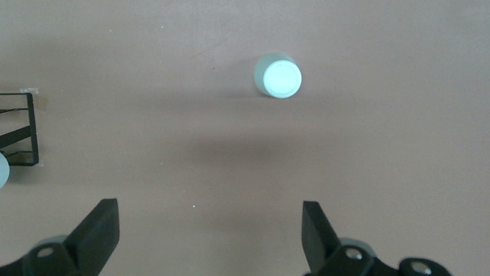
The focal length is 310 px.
Q: For the fingertips to meet the light blue cup at pixel (277, 77), what sideways, vertical and forward/back shift is required? Answer in a sentence.
A: It's 76 mm to the right, 52 mm up and 293 mm forward.
